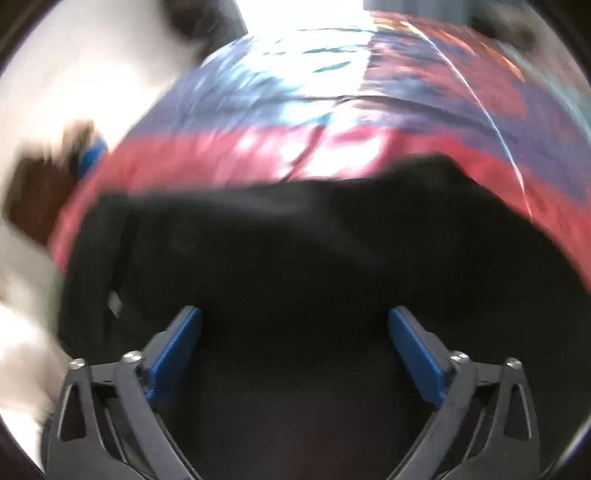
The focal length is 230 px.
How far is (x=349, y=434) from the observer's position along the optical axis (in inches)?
2.92

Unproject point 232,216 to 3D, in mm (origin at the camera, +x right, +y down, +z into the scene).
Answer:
(-30, -14, 110)

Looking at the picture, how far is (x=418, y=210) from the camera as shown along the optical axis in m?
0.107

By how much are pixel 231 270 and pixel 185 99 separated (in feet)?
1.204

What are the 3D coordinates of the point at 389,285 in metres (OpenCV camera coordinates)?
(0.046, 0.020, 0.100)

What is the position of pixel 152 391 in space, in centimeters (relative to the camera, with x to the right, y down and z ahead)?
(-4.5, 4.8, 5.2)

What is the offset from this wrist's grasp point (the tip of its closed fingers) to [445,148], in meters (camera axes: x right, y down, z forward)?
(0.136, -0.119, 0.025)

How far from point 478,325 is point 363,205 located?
9.2 cm

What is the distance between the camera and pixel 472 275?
0.093 meters

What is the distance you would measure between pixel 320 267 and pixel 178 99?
41.4 centimetres

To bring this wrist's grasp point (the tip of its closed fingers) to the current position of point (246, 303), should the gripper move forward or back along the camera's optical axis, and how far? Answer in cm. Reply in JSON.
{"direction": "back", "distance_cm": 2.9}

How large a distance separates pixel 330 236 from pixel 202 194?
7.4 centimetres

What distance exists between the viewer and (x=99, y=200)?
0.425 feet

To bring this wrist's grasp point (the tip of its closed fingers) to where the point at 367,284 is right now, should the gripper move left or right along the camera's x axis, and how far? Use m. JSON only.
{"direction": "right", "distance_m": 0.035}

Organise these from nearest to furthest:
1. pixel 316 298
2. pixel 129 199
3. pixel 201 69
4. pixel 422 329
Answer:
pixel 422 329
pixel 316 298
pixel 129 199
pixel 201 69

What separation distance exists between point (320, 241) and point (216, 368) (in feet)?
0.261

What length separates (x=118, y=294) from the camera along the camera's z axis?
4.25 inches

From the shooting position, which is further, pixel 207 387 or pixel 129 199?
pixel 129 199

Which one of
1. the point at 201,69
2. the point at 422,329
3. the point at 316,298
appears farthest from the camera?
the point at 201,69

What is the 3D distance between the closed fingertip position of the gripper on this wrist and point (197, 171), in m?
0.149

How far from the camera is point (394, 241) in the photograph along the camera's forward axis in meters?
0.105

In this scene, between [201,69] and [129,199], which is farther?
[201,69]

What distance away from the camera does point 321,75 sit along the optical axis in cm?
25.2

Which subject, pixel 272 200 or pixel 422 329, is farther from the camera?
pixel 272 200

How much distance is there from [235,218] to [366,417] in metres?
0.114

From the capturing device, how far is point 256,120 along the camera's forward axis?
0.218 metres

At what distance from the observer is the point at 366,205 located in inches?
4.37
